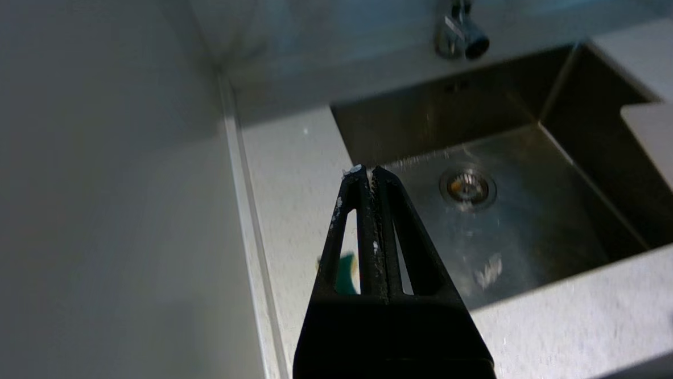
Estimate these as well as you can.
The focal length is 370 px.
Input: I'd like the distance from the camera to pixel (479,16). (Unit: centimeters) Answer in JSON.
Output: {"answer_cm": 67.6}
Input: Which of these is closer to the viewer: pixel (178,209) or pixel (392,33)? Answer in JSON.
Output: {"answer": "pixel (178,209)"}
Input: how far pixel (392,33) from pixel (473,271)
(Unit: centimeters) Answer in JSON.
Output: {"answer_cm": 43.3}
Input: How far into the scene is pixel (473,271), counting from the camera? (Unit: centimeters) Answer in JSON.
Output: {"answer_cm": 64.5}
Input: distance from camera to pixel (288,238)? (Unit: centimeters) Answer in JSON.
Output: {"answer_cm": 45.1}
Input: From where this photo was taken, how far away is pixel (635,188)? (Unit: centimeters) Answer in JSON.
Output: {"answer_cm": 60.7}
